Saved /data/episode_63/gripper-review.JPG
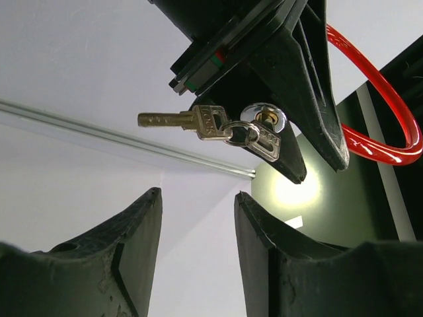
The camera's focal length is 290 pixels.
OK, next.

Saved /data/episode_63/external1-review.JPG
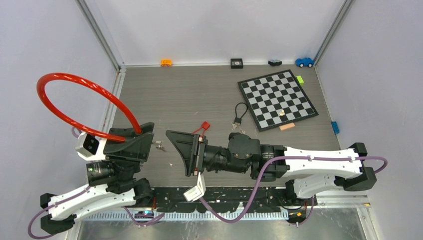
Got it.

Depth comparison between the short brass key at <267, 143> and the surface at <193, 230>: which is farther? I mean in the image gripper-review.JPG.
The surface at <193, 230>.
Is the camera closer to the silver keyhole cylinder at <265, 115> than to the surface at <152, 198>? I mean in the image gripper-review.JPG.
No.
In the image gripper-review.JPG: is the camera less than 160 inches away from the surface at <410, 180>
Yes.
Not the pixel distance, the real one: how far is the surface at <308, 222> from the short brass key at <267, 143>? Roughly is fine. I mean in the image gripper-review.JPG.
55 inches.
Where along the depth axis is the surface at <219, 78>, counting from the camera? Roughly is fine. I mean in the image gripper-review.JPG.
6 inches.
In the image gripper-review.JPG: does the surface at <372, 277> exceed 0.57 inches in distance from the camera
Yes.
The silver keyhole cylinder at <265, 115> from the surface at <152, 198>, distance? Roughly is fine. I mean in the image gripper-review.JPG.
3 inches.
